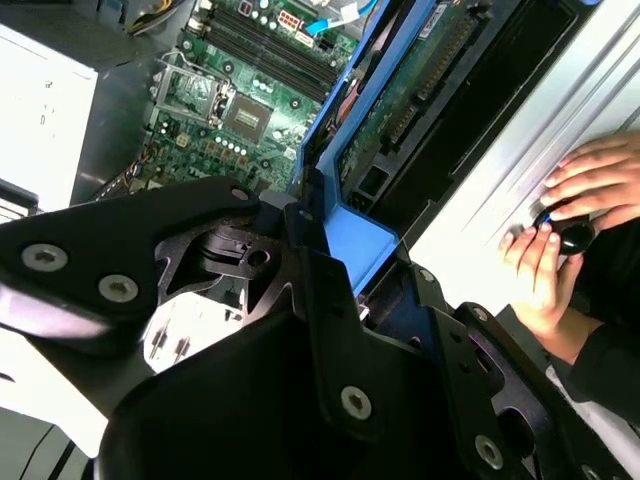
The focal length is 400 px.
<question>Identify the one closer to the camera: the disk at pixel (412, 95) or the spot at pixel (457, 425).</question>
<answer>The spot at pixel (457, 425)</answer>
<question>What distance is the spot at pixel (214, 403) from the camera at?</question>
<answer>Approximately 6.2 centimetres</answer>
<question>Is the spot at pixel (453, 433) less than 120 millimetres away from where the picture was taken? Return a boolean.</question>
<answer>True</answer>
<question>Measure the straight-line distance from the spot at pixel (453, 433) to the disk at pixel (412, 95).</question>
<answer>Approximately 9.4 centimetres</answer>
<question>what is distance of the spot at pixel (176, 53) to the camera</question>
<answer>Approximately 38.7 centimetres</answer>
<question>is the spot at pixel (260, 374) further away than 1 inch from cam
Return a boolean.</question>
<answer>True</answer>
